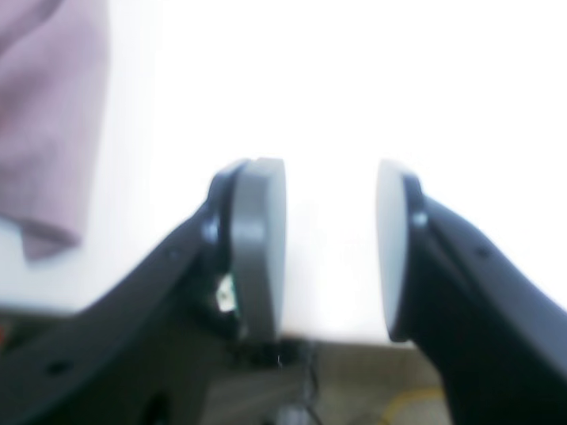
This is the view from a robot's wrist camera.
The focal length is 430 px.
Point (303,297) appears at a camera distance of 0.179 m.
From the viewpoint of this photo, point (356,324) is 0.171 m away.
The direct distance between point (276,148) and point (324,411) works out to 0.783 m.
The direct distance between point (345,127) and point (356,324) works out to 0.085 m.
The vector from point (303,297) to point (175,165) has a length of 0.088 m.
